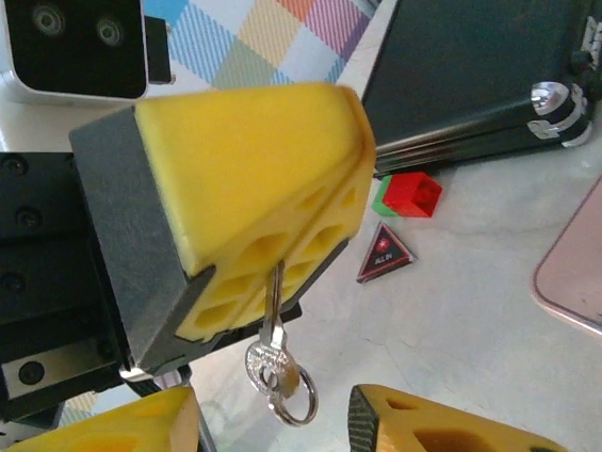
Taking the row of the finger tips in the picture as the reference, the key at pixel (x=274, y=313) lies above it.
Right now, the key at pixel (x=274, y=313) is 2 centimeters from the gripper tips.
